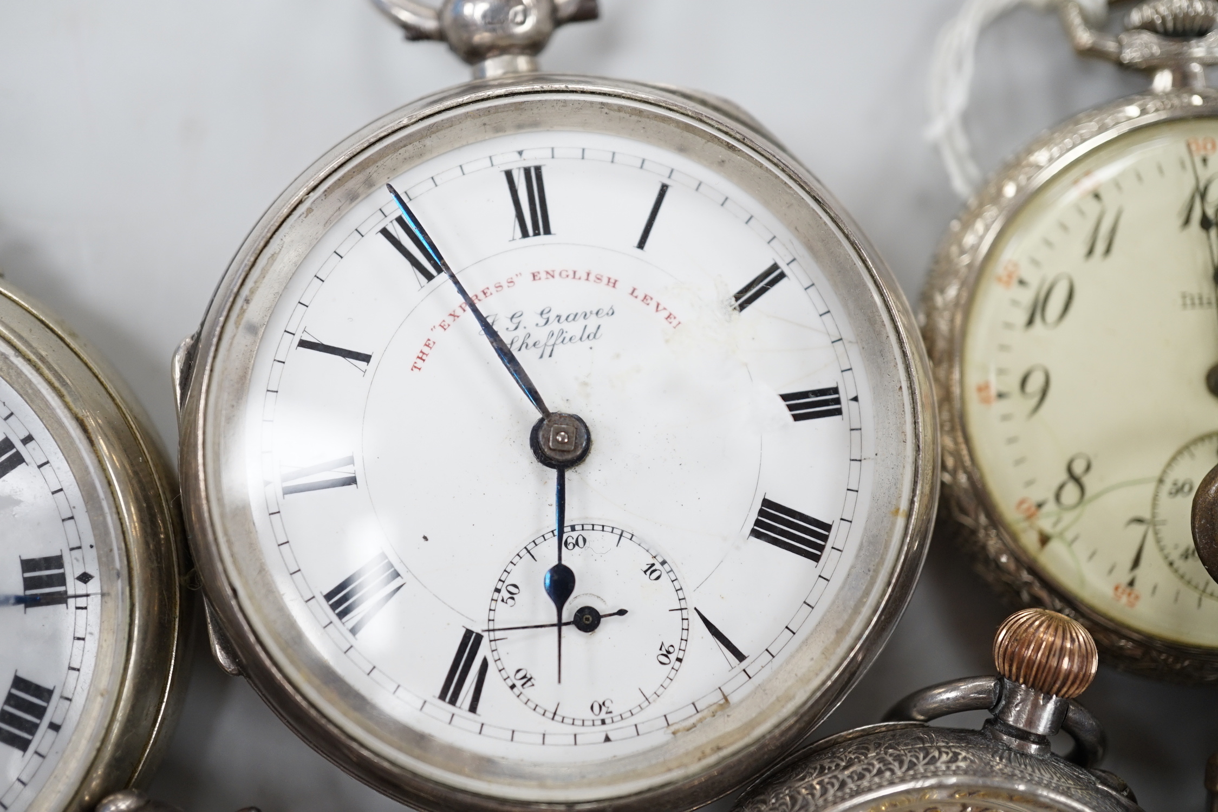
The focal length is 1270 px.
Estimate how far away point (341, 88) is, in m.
0.110
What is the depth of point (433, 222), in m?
0.095
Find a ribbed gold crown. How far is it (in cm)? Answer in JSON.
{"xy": [1045, 653], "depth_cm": 8.9}
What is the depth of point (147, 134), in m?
0.108
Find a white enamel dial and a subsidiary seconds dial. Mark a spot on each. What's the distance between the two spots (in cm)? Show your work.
White enamel dial: pixel (469, 482), depth ≈ 9.3 cm
Subsidiary seconds dial: pixel (597, 623), depth ≈ 9.3 cm
Offset across the image ≈ 1.4 cm
Depth offset = 9.3 − 9.3 = 0.0 cm
Total distance = √(offset across the image² + depth offset²) = √(1.4² + 0.0²) = 1.4 cm
